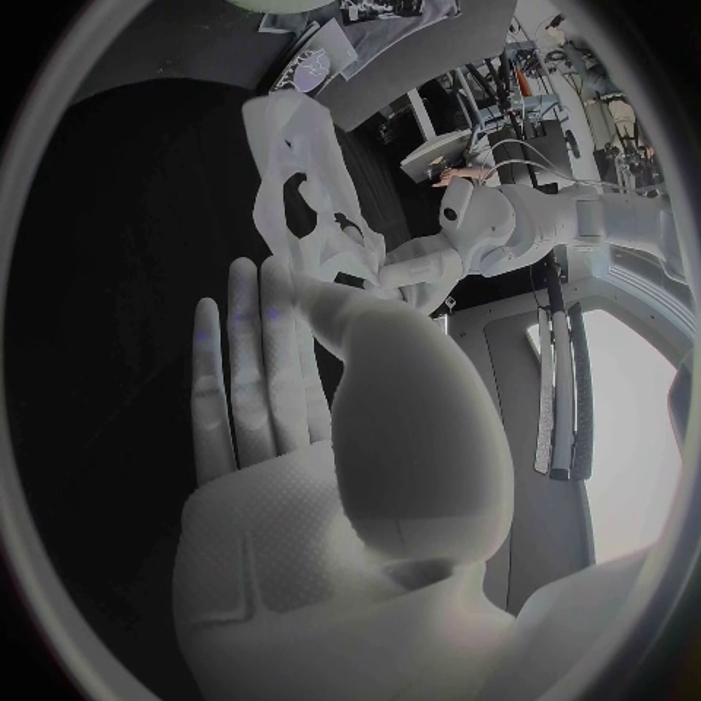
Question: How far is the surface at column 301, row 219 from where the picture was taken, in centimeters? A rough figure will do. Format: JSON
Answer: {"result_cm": 70}

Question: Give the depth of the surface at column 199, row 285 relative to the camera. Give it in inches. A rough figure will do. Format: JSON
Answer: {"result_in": 16}

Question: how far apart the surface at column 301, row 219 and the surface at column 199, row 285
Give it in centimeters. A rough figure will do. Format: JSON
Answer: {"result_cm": 46}

